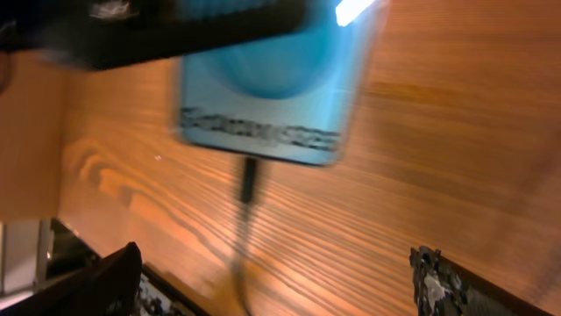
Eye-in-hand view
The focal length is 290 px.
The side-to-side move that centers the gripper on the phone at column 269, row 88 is 3 millimeters left.
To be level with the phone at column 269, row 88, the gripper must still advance 38 millimeters.
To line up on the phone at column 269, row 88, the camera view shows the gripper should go up.
